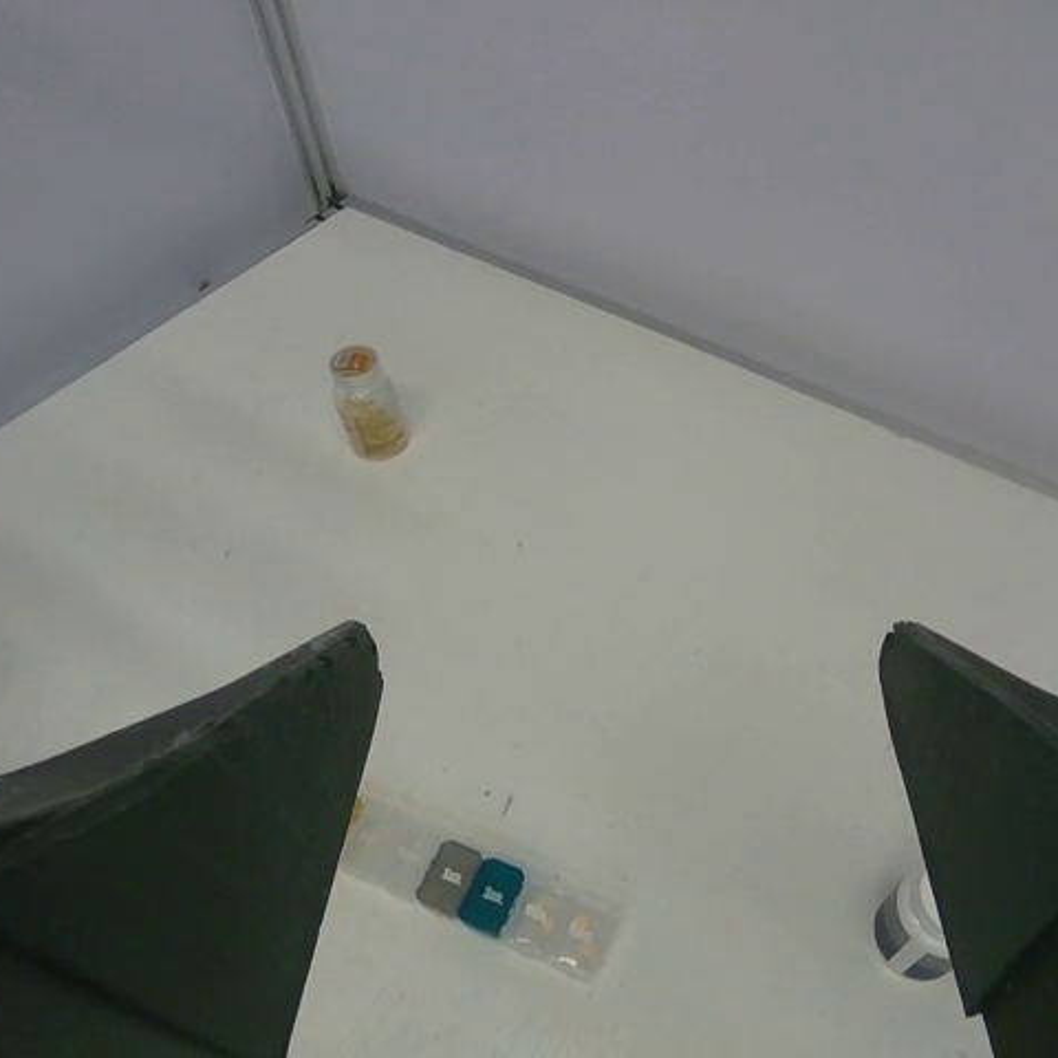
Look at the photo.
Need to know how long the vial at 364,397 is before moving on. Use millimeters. 102 mm
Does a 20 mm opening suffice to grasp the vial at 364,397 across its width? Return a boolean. false
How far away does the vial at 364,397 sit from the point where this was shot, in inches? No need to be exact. 28 in
